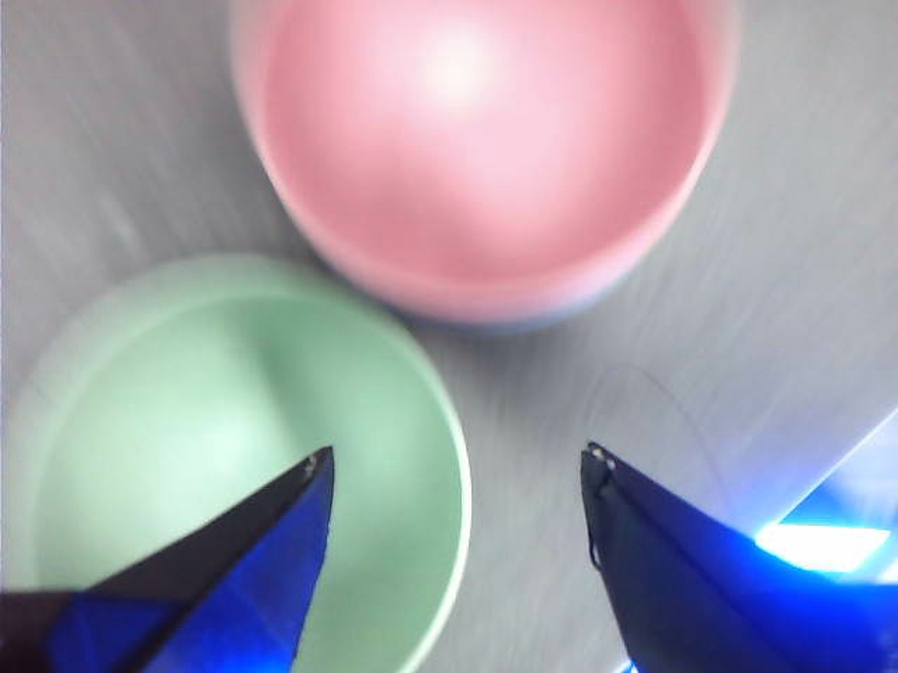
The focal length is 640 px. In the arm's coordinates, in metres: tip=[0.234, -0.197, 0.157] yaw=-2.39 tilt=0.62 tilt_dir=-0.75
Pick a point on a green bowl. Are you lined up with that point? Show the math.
Green bowl: at (219, 368)
Spot straight below the gripper: (472, 480)
Offset right in the image ≈ -0.103 m
Offset up in the image ≈ 0.045 m
Image right, in the arm's axes = (cos(yaw), sin(yaw)) = (cos(-2.39), sin(-2.39)) = (-0.731, -0.683)
Image up, in the arm's axes = (-sin(yaw), cos(yaw)) = (0.683, -0.731)
Move = offset right * image right + offset up * image up = -0.103 * (-0.731, -0.683) + 0.045 * (0.683, -0.731) = (0.106, 0.037) m
New position = tip + move = (0.234, -0.197) + (0.106, 0.037) = (0.340, -0.160) m
Length of the move = sqrt(0.106^2 + 0.037^2) = 0.112 m
Lined up (within 0.02 m)? 0.112 >= 0.02, so no
